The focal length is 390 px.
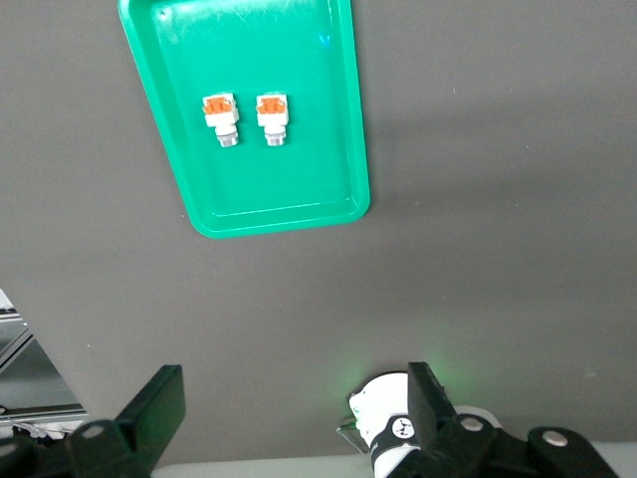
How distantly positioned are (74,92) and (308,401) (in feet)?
2.208

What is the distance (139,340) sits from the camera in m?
0.728

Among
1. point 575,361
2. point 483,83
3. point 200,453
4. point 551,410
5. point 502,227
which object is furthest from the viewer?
point 200,453

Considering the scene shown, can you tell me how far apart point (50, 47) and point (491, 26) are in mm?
547

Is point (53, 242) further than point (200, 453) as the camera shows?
No

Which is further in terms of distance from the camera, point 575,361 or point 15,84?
point 575,361

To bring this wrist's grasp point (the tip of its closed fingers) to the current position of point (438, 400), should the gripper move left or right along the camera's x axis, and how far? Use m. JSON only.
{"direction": "right", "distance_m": 0.047}

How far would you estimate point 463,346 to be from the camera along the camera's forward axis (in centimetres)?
70.6

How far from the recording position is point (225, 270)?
2.106ft

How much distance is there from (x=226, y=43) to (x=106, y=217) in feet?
1.076

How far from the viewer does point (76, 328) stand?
2.360 ft

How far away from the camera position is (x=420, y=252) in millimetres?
611

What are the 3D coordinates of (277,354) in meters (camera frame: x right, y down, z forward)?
(-0.084, 0.210, 0.731)

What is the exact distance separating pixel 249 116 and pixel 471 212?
13.73 inches

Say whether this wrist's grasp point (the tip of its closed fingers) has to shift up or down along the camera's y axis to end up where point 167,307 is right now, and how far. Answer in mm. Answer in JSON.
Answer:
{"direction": "down", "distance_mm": 52}

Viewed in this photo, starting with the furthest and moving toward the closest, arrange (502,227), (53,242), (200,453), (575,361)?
(200,453) → (575,361) → (53,242) → (502,227)

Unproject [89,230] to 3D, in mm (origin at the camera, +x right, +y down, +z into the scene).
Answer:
(-372, -20, 614)

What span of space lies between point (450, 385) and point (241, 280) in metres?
0.459

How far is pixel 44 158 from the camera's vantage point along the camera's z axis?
55.8 cm

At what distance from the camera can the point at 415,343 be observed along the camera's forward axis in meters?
0.706

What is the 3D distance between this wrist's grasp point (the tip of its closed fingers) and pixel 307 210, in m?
0.423

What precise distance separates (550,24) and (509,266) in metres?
0.341

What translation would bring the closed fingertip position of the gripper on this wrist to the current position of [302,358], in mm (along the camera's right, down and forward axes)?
(-27, 159, 572)

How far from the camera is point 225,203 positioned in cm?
58.0

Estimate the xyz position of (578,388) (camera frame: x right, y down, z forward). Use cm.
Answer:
(50.5, 28.6, 75.0)

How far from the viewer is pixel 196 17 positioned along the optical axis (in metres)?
0.462

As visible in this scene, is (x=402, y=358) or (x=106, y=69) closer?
(x=106, y=69)
